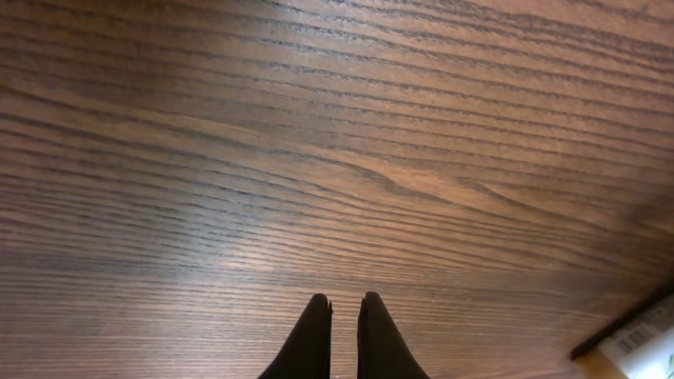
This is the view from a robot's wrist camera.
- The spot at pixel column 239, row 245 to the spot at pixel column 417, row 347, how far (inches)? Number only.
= 6.2
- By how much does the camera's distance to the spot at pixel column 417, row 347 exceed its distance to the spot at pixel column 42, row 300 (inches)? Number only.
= 3.6
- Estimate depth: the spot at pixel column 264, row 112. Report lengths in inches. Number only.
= 5.5
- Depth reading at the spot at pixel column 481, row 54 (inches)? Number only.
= 5.9
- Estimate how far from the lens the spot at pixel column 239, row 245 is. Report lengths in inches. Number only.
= 6.6
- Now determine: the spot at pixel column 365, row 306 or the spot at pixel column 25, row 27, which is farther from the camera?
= spot at pixel column 25, row 27
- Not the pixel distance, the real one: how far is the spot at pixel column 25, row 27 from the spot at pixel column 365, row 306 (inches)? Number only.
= 5.3
